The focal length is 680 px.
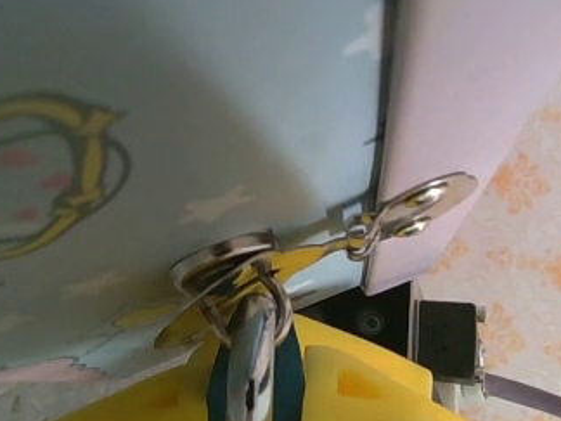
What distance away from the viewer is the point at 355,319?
206mm

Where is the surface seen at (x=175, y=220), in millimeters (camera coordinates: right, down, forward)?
(-10, 1, 68)

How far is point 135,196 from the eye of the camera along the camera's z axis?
6.0 cm

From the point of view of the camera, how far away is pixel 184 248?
0.246 feet

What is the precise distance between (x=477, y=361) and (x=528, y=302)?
46.3 centimetres

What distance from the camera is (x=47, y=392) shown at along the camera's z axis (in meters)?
0.275

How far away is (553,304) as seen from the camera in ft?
2.073

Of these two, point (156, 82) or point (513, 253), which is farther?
point (513, 253)

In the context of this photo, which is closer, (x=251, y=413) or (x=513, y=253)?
(x=251, y=413)

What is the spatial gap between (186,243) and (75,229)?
0.016 m

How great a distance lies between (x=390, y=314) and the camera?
205 mm

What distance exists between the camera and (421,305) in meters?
0.208

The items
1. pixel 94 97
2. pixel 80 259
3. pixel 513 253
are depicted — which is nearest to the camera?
pixel 94 97

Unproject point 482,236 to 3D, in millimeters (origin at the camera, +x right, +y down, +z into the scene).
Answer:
(187, 23, 649)

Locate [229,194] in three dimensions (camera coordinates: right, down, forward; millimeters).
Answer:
(-5, -2, 67)

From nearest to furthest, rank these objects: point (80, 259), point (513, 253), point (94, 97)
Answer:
point (94, 97)
point (80, 259)
point (513, 253)

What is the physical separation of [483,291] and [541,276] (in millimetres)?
52

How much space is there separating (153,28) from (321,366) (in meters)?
0.058

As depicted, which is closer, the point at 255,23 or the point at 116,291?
the point at 255,23

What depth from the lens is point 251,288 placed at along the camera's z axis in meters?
0.080

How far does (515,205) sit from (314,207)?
0.607 metres

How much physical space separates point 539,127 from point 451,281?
0.169 metres

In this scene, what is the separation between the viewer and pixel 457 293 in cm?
64.6
